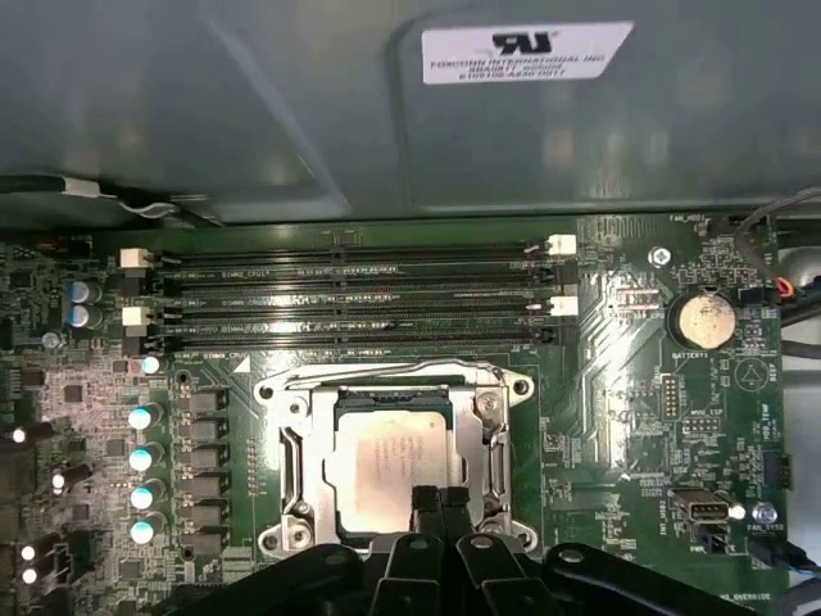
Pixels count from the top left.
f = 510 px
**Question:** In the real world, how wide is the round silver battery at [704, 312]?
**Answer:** 0.8 inches

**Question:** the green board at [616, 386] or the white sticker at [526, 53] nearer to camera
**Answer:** the white sticker

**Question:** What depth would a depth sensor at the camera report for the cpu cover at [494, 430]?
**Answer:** 7.1 inches

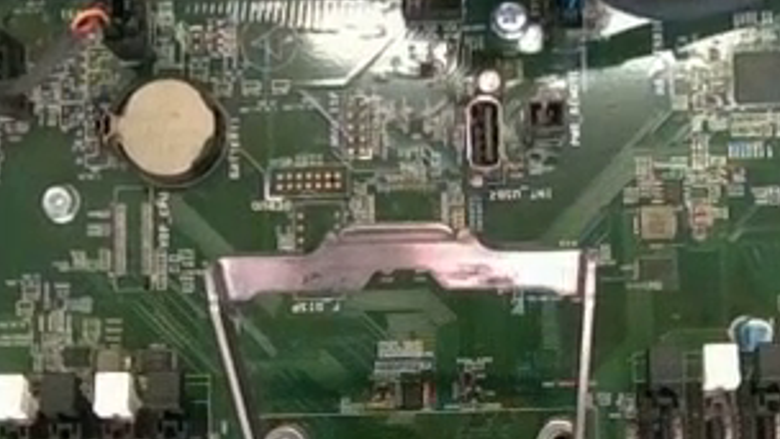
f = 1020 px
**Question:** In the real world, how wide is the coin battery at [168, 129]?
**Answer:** 0.9 inches

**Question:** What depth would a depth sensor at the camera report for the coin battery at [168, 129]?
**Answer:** 8.1 inches

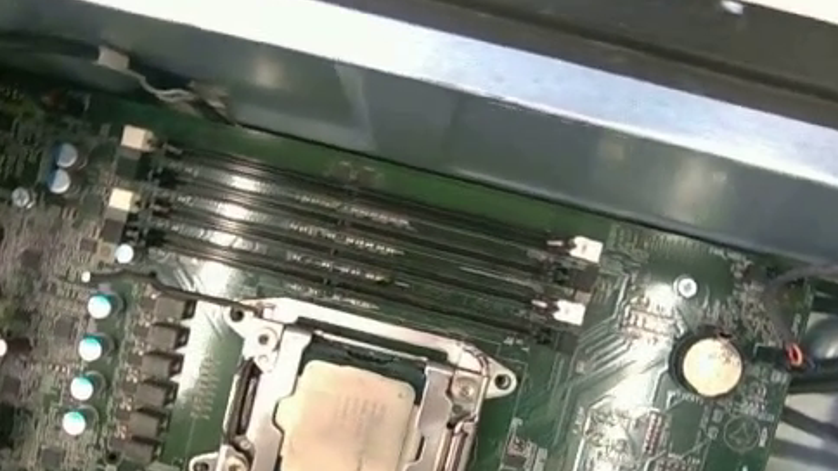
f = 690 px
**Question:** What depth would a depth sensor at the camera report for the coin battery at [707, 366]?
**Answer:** 9.0 inches

